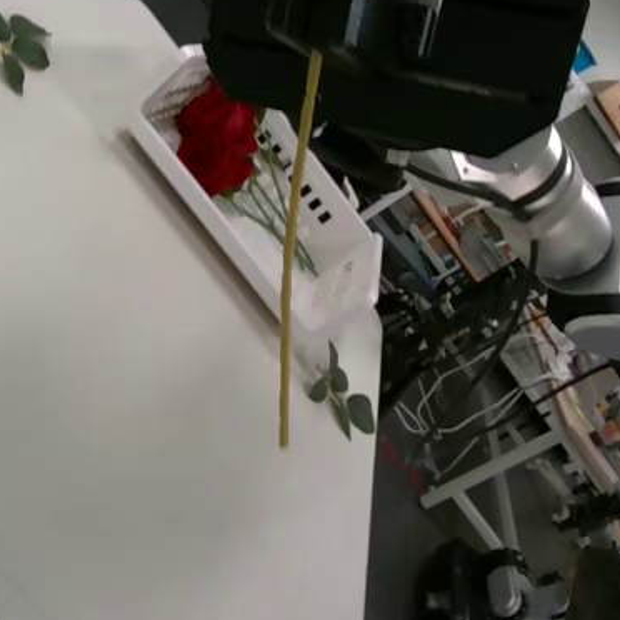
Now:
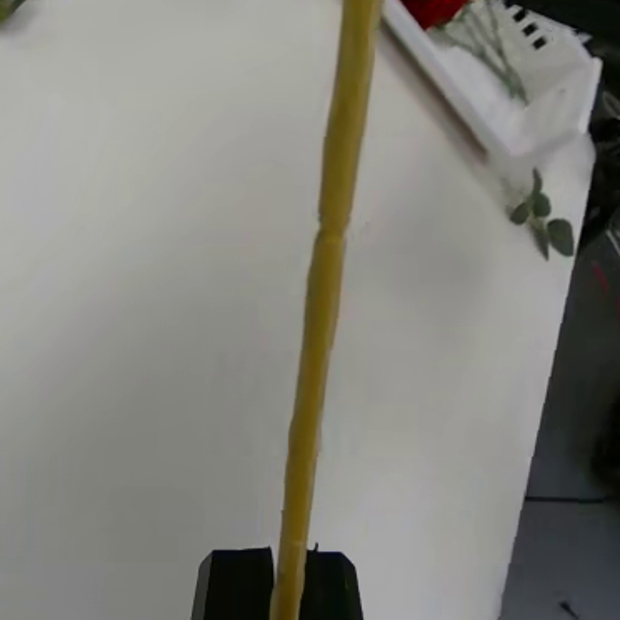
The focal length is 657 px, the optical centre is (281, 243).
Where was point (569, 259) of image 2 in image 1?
[370, 437]
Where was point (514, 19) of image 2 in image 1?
[299, 193]
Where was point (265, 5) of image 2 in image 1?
[30, 157]
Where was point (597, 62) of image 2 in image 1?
[378, 237]
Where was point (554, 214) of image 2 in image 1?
[352, 389]
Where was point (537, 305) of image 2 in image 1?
[345, 494]
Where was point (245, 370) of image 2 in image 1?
out of view
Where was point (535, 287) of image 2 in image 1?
[341, 473]
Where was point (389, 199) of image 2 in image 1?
[175, 380]
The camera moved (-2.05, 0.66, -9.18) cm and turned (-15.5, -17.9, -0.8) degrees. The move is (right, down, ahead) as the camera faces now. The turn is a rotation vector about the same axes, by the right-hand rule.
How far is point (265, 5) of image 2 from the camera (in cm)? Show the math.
Match in image 1: (30, 157)
Lens distortion: small
Corrected for the turn = (30, 157) rotated by (15.5, 17.9, 0.8) degrees = (240, -26)
Shift in y = -26 - 5 = -31 px
Pixels from centre = -26 - 243 = -269 px
Depth = (focal length * move down - pixels from centre * move ahead) / shift = (657 * 0.66 - (-269) * (-9.18)) / (-31) = (433.62 - 2469.42) / (-31) = -2035.8 / (-31) = 65.7 cm
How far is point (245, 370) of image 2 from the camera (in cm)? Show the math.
Match in image 1: out of view, so can't triangulate
Depth ~ 46.1 cm
